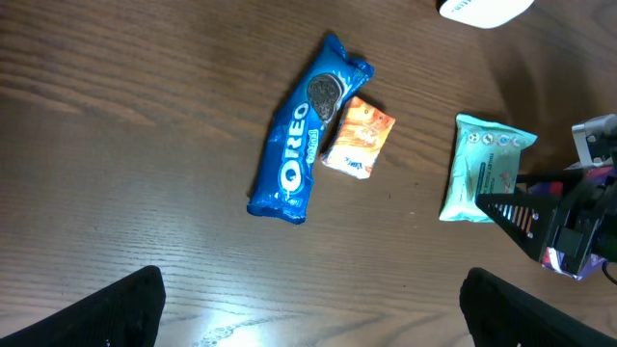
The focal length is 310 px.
Suppose you tipped the photo onto its side so its top edge faced right. Which of the mint-green packet near x=492, y=143 or the blue Oreo pack would sit nearer the left edge?
the mint-green packet
Which side of the blue Oreo pack, left or right from the camera's view, can a gripper come in from sideways with no risk of bumping the mint-green packet near x=492, y=143?
left
Two claims: the mint-green packet near x=492, y=143 is to the left of the orange packet near x=350, y=157, or the mint-green packet near x=492, y=143 is to the right of the orange packet near x=350, y=157, from the camera's view. Which direction appears in the false claim: right or left?
left
